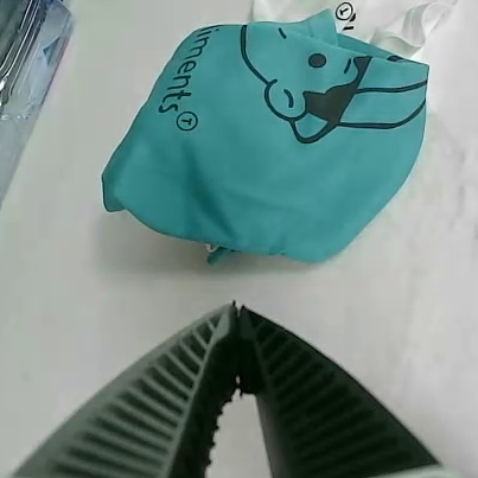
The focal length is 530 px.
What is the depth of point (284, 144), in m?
0.30
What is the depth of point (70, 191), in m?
0.42
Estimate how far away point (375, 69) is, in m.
0.30
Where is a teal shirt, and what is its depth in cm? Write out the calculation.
Position in the image: (276, 132)
Endpoints: (159, 78), (385, 203)
Span in the image = sqrt((385 - 159)^2 + (203 - 78)^2) = 258 px
Real span ≈ 15.6 cm
Distance = focal length * real span / span in the image = 530 * 15.6 / 258 = 32.0 cm
